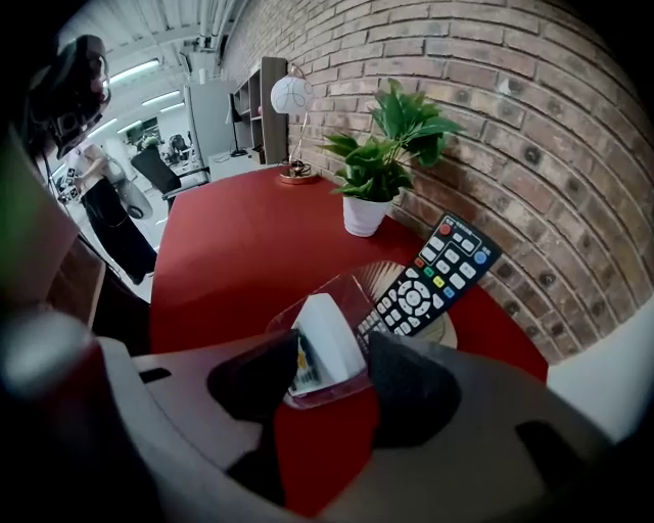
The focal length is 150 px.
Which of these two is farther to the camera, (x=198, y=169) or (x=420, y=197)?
(x=198, y=169)

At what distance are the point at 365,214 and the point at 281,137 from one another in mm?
838

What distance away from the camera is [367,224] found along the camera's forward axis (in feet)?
1.047

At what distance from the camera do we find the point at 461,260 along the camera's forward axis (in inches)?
3.39

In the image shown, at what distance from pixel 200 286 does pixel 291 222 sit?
242 millimetres

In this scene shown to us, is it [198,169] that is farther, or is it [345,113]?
[198,169]

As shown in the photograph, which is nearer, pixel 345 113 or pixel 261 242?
pixel 261 242

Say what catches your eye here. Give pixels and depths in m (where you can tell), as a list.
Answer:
- clear holder (329, 393)
- potted plant (383, 153): 0.232 m
- white remote (327, 342): 0.085 m
- globe lamp (289, 94)
- black remote (434, 274): 0.102 m

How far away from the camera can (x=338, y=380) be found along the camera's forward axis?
76 mm

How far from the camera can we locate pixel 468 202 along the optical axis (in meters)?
0.273

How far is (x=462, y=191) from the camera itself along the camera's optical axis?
0.274 m

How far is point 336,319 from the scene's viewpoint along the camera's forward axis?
0.091 m

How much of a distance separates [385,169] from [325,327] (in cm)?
27.4

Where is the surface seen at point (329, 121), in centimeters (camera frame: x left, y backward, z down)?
(0.8, -48.6, -52.5)

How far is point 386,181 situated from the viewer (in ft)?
0.878

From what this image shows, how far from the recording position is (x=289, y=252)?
0.976 ft

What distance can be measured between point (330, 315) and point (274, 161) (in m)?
1.005

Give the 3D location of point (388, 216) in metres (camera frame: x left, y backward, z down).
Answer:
(-0.172, -0.438, -0.119)
